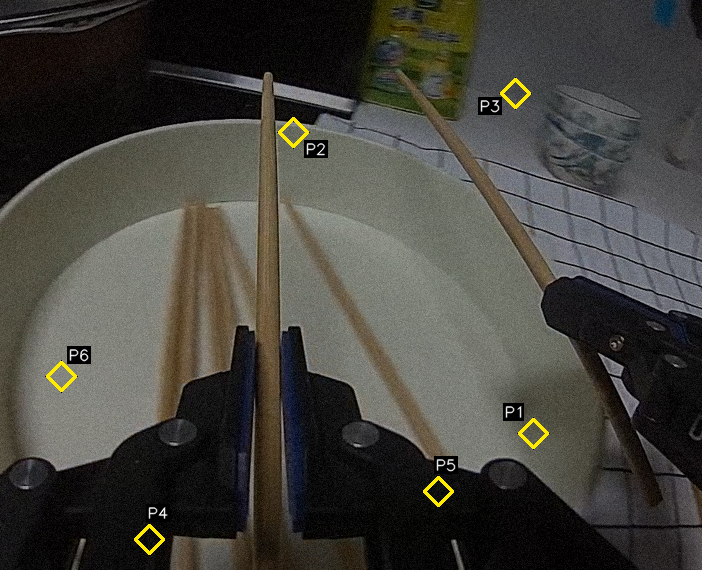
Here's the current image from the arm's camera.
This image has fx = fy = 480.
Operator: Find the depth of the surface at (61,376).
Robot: Approximately 19.0 centimetres.
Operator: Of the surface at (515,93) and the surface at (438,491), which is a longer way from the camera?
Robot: the surface at (515,93)
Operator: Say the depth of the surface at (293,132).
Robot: Somewhere near 29.0 centimetres.
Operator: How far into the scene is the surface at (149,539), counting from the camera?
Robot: About 5.4 centimetres from the camera.
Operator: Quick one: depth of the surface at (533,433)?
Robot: About 22.4 centimetres from the camera.
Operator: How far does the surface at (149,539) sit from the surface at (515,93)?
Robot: Somewhere around 62.6 centimetres.
